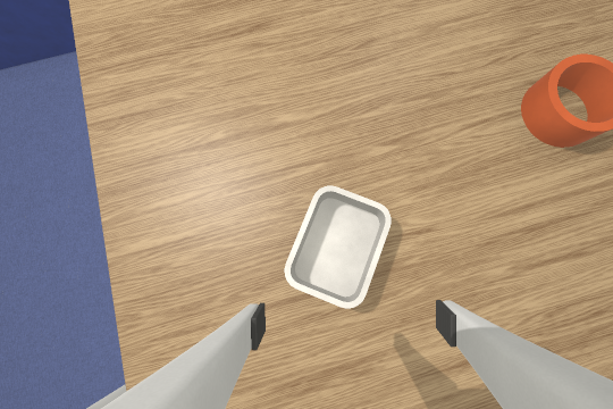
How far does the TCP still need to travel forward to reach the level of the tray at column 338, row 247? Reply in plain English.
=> Only counting the approach direction, the tray at column 338, row 247 is forward of the fingertip plane by 20.9 centimetres.
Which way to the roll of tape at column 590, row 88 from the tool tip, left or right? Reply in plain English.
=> For alignment with the roll of tape at column 590, row 88, the direction of travel is right.
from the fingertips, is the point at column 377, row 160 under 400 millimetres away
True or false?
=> true
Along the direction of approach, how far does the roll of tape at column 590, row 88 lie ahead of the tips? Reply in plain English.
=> The remaining forward travel before the fingers are even with the roll of tape at column 590, row 88 is 23.5 centimetres.
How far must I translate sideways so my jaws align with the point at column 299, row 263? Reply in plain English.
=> The off-center distance of the point at column 299, row 263 from the gripper centerline is 4.5 centimetres to the left.
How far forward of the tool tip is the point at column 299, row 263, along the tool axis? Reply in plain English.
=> The gripper's remaining advance to be level with the point at column 299, row 263 is 20.5 centimetres.
